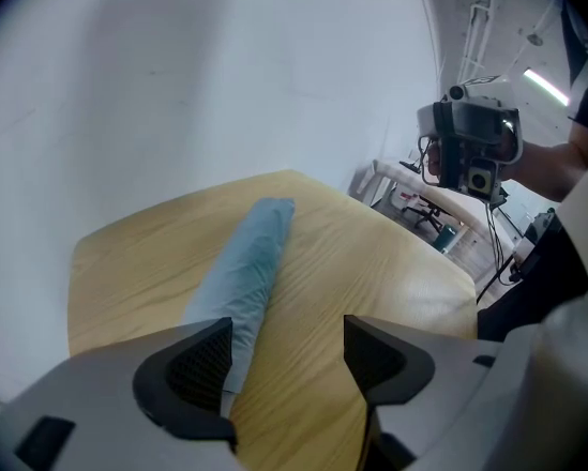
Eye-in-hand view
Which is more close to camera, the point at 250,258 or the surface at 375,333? The surface at 375,333.
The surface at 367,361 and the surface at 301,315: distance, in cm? 11.2 centimetres.
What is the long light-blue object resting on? a wooden tabletop
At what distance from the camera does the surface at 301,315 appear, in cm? 16.8 centimetres.
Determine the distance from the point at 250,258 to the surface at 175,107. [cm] 30.7 centimetres.
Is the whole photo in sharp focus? No, the image is somewhat soft, with blur in places, especially near the edges.
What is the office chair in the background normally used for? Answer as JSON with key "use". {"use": "sitting"}
